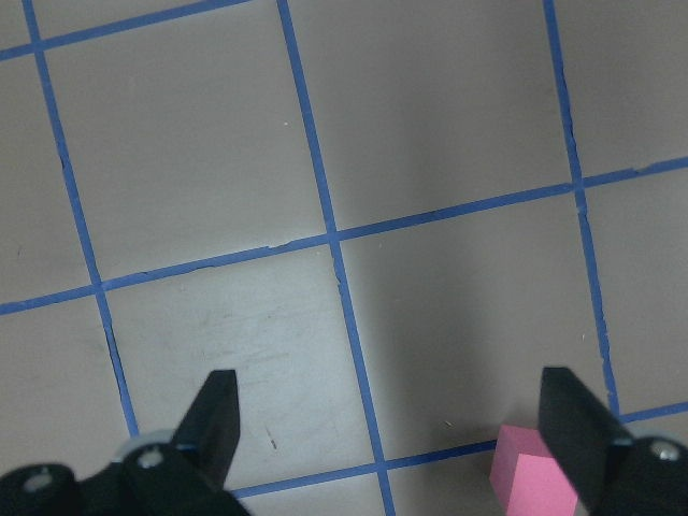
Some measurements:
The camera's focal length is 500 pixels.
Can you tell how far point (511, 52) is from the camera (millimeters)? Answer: 469
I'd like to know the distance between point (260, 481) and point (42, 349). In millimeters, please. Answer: 257
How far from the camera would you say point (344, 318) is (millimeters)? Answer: 496
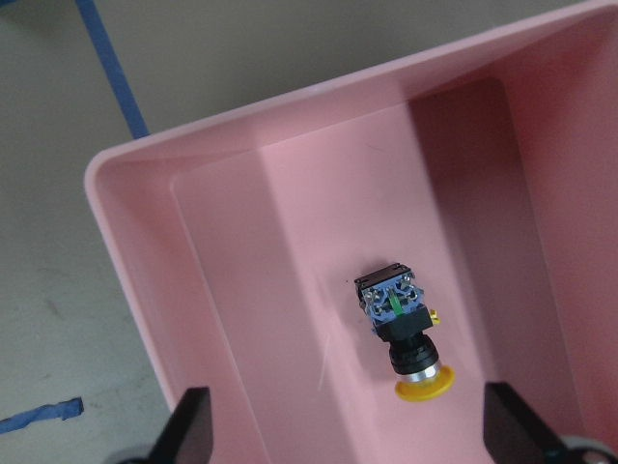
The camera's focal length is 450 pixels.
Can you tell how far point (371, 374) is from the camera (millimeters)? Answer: 301
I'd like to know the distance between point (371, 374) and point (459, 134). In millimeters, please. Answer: 168
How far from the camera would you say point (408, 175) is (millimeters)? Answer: 288
